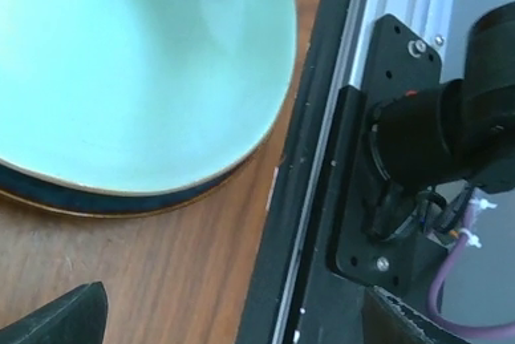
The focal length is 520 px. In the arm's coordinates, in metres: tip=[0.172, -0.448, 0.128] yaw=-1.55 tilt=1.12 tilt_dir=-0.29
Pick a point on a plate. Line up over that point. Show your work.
Plate: at (85, 73)
Going straight down, the gripper lands at: (105, 302)
Offset right in the picture ≈ -0.025 m
Offset up in the picture ≈ 0.094 m
Picture right, in the arm's axes = (cos(yaw), sin(yaw)) = (cos(-1.55), sin(-1.55)) = (0.021, -1.000)
Picture up, in the arm's axes = (-sin(yaw), cos(yaw)) = (1.000, 0.021)
Move = offset right × picture right + offset up × picture up = -0.025 × (0.021, -1.000) + 0.094 × (1.000, 0.021) = (0.093, 0.027) m
New position = tip + move = (0.172, -0.448) + (0.093, 0.027) = (0.265, -0.421) m
Length of the move = √(0.093² + 0.027²) = 0.097 m
Lined up already (within 0.02 m)? 0.097 ≥ 0.02, so no
